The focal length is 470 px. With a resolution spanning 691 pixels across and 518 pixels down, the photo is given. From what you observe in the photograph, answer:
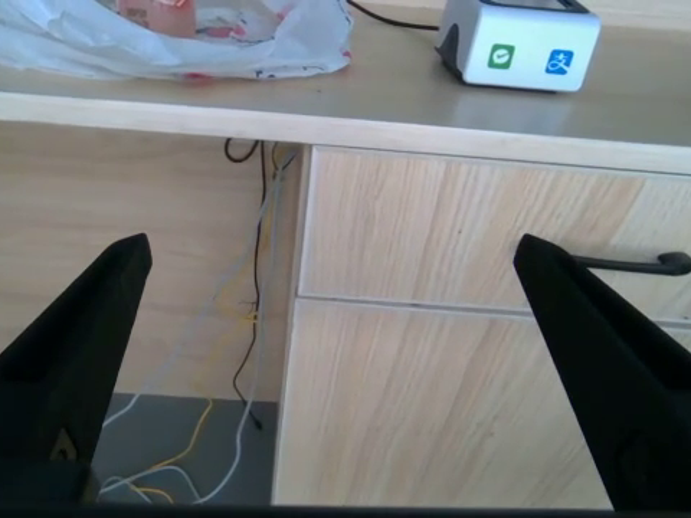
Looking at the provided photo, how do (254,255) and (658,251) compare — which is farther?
(254,255)

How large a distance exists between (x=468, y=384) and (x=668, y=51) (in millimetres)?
479

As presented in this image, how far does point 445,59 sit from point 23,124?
696 millimetres

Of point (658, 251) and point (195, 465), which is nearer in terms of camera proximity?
point (658, 251)

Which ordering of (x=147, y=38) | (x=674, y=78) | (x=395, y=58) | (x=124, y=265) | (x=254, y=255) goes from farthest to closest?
(x=254, y=255) → (x=674, y=78) → (x=395, y=58) → (x=147, y=38) → (x=124, y=265)

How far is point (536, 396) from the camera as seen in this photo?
485 mm

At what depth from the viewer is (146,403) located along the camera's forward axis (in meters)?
1.094

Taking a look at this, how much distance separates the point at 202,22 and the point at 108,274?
0.430 meters

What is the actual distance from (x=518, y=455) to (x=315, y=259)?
35.5cm

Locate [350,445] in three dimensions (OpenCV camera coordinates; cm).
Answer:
(0.3, 20.4, 50.9)

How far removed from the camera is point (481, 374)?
0.459 meters

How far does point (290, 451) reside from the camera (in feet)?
1.670

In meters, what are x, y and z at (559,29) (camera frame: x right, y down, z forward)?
(0.156, -0.169, 0.364)

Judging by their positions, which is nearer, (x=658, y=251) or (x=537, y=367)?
(x=658, y=251)

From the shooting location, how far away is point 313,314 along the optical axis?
40.0 cm

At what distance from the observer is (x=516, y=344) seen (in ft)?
1.432

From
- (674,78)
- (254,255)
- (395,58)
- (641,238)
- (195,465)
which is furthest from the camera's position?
(195,465)

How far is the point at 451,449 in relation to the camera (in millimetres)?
527

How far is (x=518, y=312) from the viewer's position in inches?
16.21

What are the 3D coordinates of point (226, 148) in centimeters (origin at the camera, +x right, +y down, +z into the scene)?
(-20.3, -18.5, 78.0)

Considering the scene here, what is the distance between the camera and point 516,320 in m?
0.416

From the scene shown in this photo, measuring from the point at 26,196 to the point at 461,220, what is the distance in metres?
0.816

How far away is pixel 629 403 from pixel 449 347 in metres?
0.351
